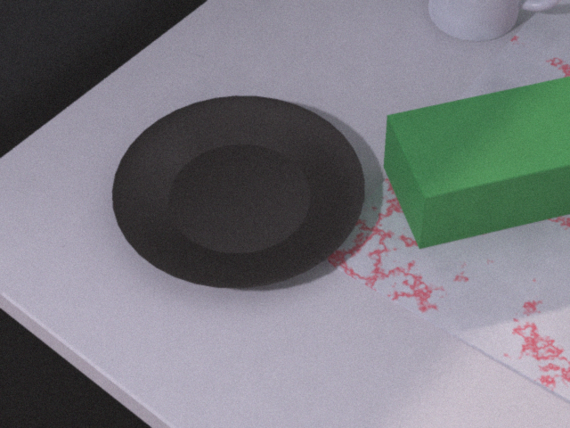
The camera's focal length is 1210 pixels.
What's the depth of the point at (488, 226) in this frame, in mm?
Its depth is about 903 mm.
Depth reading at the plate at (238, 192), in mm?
It's 935 mm away.
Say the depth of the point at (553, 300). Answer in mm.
Estimated at 870 mm.
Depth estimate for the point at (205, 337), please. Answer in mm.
Estimated at 858 mm.
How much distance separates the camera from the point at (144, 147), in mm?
Estimated at 951 mm.
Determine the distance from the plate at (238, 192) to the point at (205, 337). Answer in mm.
About 132 mm.
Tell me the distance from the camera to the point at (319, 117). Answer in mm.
Its depth is about 966 mm.
